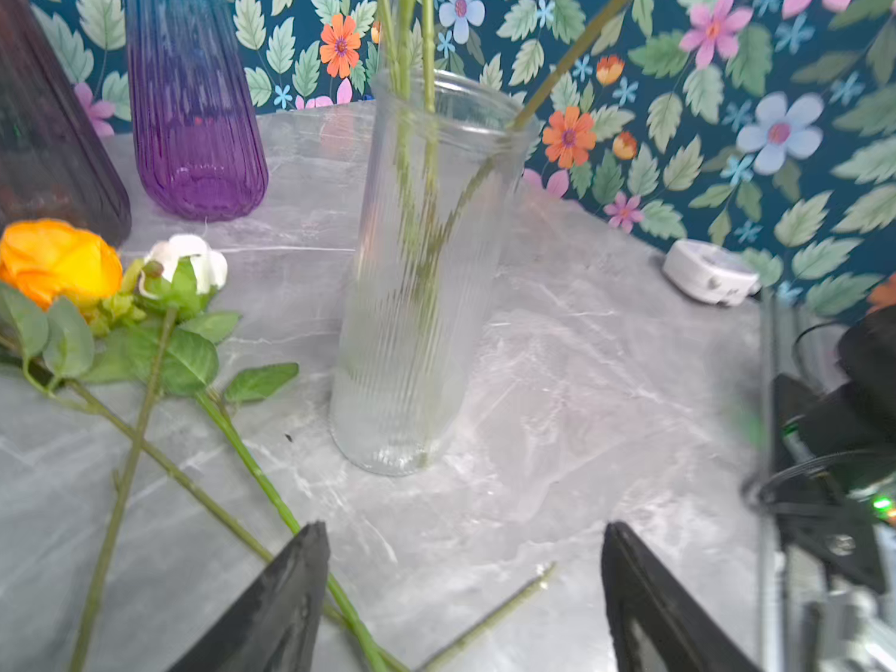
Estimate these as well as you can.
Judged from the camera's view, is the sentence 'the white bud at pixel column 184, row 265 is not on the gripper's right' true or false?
True.
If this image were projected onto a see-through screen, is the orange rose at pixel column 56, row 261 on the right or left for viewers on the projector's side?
Left.
